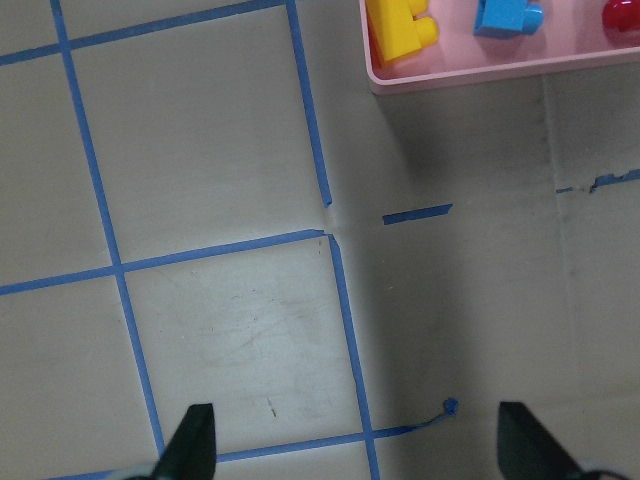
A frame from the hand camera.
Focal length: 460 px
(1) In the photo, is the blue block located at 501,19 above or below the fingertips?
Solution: above
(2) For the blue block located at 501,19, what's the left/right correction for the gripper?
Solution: 5.9 inches to the right
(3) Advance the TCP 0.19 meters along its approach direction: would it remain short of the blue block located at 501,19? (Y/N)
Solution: Y
